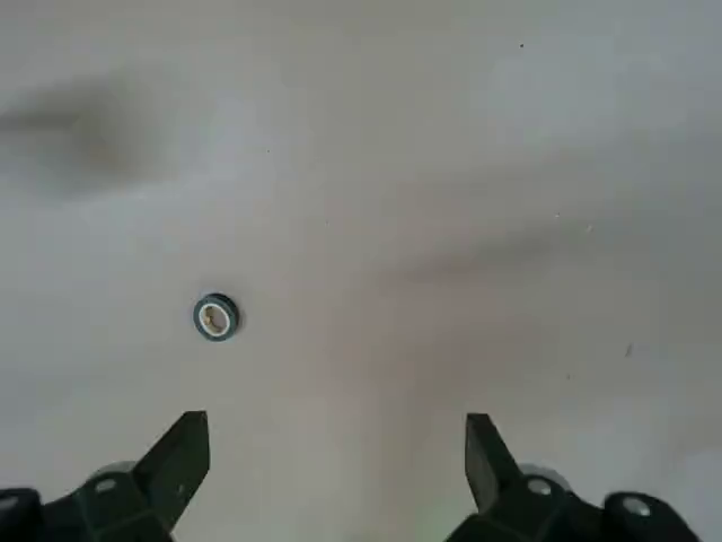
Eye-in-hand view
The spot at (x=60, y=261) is 0.0 in above the table.
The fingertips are 14.5 in off the table.
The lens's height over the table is 20.0 in.
